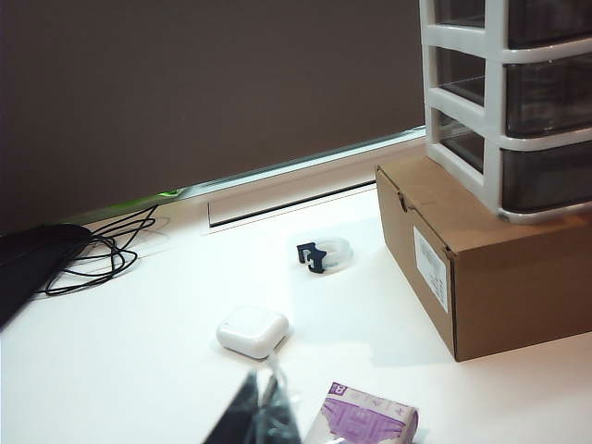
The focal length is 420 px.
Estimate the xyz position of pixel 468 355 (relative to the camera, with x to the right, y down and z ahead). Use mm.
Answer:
(115, 93, 295)

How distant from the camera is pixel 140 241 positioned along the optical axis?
574 mm

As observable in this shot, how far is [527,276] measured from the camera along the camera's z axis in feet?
0.903

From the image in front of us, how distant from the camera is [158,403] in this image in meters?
0.314

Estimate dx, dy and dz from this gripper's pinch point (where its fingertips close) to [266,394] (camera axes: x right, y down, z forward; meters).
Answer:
(-0.017, 0.085, 0.206)

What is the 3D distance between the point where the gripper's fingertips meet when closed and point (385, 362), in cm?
23.2

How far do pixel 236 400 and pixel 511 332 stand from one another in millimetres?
198

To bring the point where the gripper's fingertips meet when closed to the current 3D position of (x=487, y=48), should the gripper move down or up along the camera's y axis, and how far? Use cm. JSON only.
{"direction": "up", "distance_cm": 14.1}

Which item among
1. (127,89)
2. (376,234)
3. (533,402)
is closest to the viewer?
(533,402)

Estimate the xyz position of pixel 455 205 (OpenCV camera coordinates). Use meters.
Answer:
(0.111, -0.013, 0.307)

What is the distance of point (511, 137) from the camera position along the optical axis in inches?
10.00

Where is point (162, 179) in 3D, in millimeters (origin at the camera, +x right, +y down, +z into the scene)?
(-222, -68, 661)

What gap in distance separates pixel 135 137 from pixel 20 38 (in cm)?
18.3

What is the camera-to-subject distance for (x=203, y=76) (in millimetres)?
607

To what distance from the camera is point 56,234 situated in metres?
0.602

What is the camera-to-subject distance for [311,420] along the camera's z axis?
27.7cm

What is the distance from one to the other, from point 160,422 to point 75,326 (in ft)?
0.598

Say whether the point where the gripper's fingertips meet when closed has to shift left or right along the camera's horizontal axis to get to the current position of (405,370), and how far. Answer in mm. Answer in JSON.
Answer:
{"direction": "right", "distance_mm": 81}

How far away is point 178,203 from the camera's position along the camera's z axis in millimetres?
672

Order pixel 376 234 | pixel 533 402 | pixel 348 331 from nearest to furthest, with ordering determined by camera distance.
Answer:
1. pixel 533 402
2. pixel 348 331
3. pixel 376 234

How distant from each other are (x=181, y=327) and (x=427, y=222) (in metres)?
0.241

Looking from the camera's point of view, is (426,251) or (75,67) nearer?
(426,251)

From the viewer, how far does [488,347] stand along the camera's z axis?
29.4 cm

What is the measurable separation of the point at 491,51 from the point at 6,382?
457mm

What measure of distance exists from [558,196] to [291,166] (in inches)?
18.93

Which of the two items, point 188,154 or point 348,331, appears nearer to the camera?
point 348,331

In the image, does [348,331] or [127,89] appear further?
[127,89]
